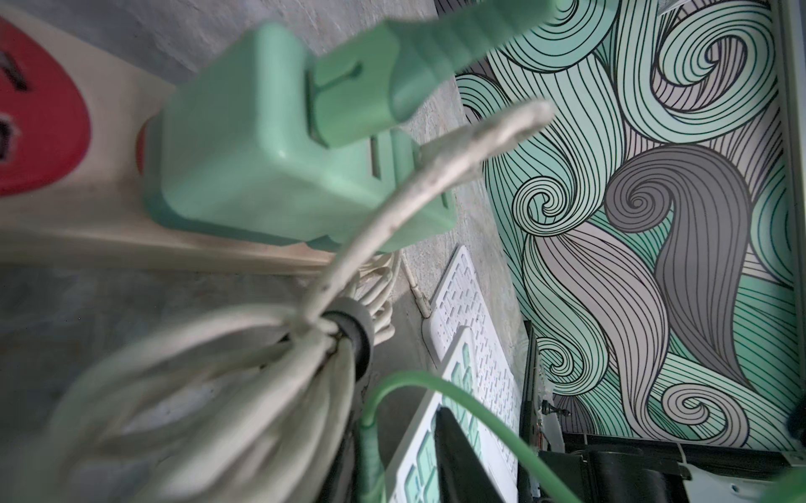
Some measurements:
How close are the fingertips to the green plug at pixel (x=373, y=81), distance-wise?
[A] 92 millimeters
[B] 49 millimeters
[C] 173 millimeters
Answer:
[A] 92 millimeters
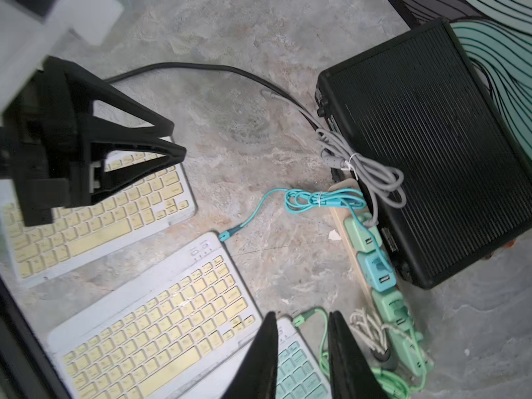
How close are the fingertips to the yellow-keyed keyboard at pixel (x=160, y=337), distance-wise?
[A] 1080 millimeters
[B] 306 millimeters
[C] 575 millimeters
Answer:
[B] 306 millimeters
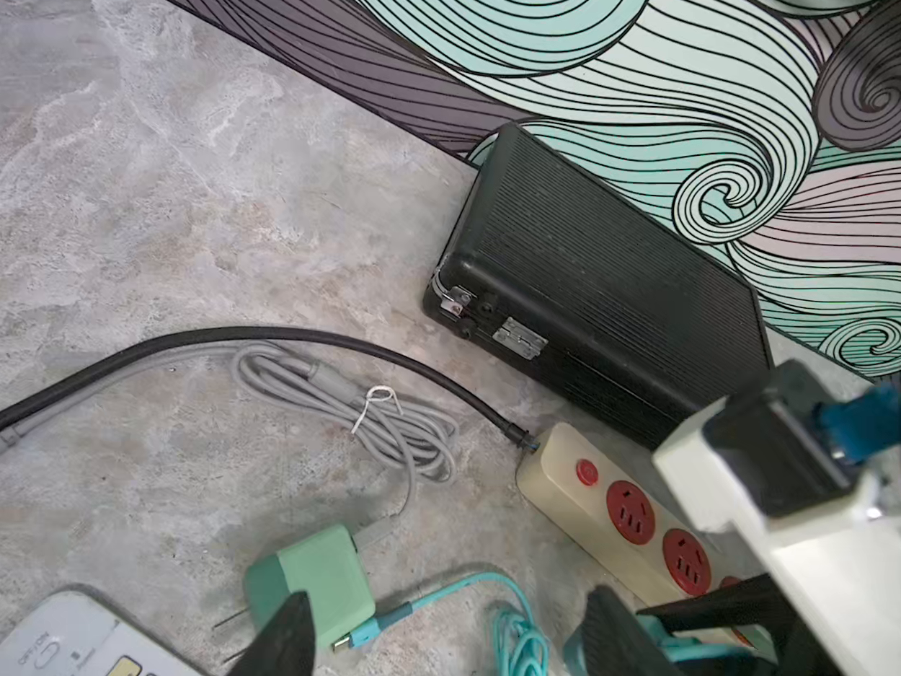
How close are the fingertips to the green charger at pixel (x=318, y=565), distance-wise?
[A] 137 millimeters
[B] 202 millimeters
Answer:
[A] 137 millimeters
